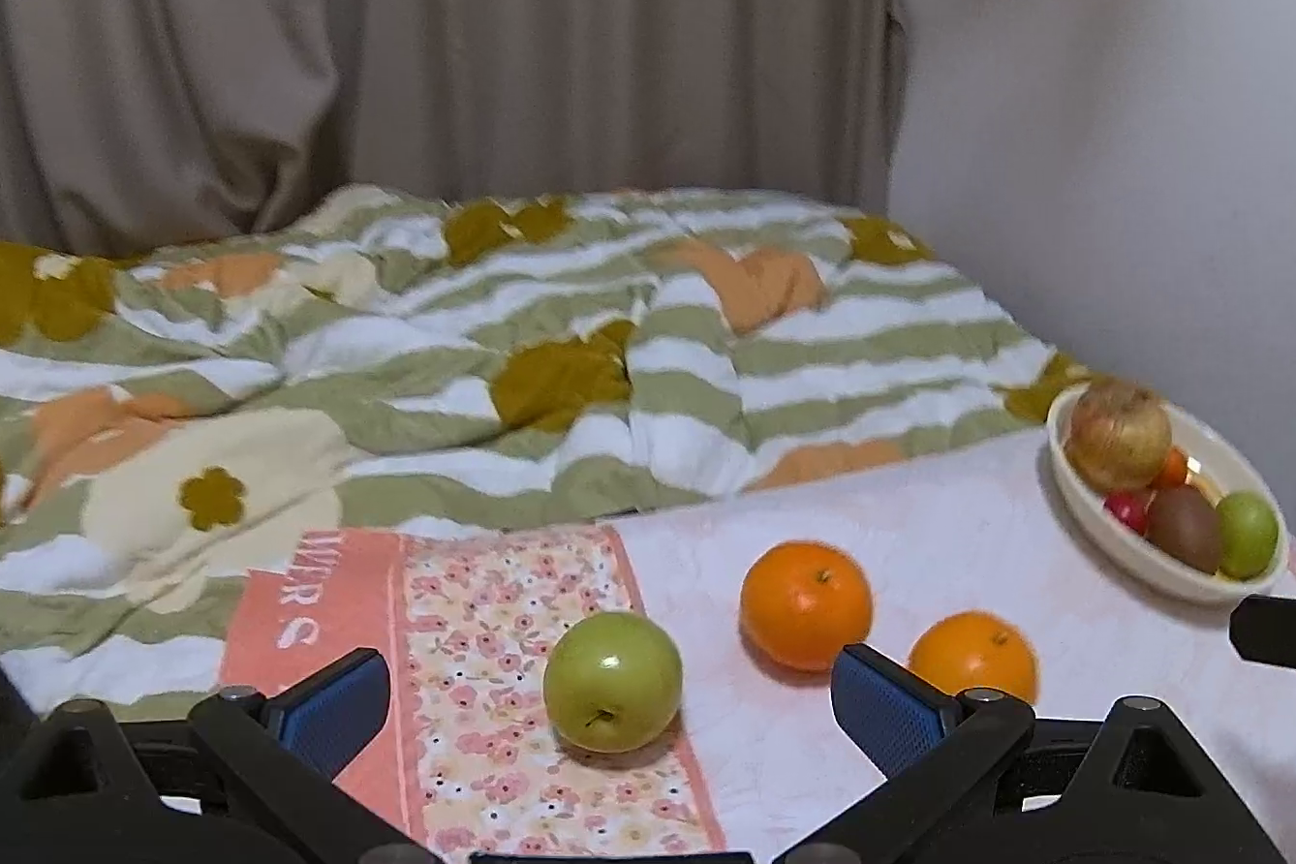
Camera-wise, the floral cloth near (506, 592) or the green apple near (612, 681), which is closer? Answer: the green apple
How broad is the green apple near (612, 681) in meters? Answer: 0.052 meters
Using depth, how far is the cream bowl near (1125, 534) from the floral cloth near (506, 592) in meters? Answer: 0.327 meters
